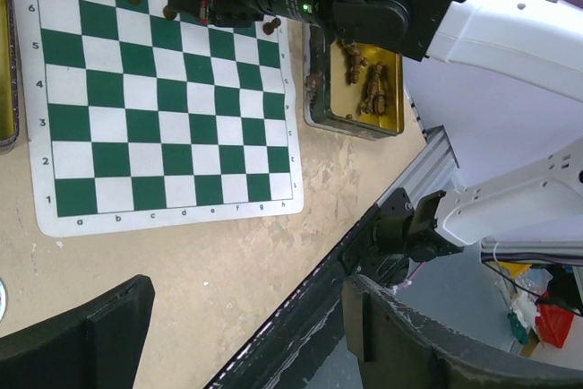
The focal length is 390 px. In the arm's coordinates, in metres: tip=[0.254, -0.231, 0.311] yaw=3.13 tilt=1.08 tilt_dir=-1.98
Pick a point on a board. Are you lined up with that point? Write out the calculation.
Board: at (159, 96)
Spot straight below the gripper: (93, 272)
Error right in the picture ≈ 0.058 m
Error up in the picture ≈ 0.198 m
Picture right, in the arm's axes = (cos(yaw), sin(yaw)) = (cos(3.13), sin(3.13)) = (-1.000, 0.012)
Picture up, in the arm's axes = (-sin(yaw), cos(yaw)) = (-0.012, -1.000)
Move = error right × picture right + error up × picture up = 0.058 × (-1.000, 0.012) + 0.198 × (-0.012, -1.000) = (-0.060, -0.197) m
Target = tip + move = (0.254, -0.231) + (-0.060, -0.197) = (0.194, -0.428) m
Distance to move = √((-0.060)² + (-0.197)²) = 0.206 m
Lined up (within 0.02 m)? 0.206 ≥ 0.02, so no
